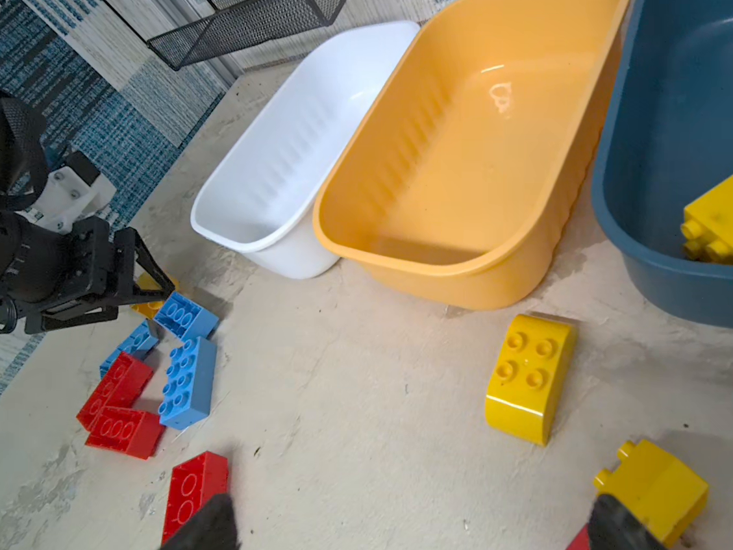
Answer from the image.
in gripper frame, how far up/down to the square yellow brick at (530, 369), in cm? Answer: Down by 5.5 cm.
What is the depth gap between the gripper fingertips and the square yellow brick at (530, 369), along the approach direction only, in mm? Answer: Approx. 119 mm.
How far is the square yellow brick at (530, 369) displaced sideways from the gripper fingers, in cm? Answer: Right by 6.3 cm.
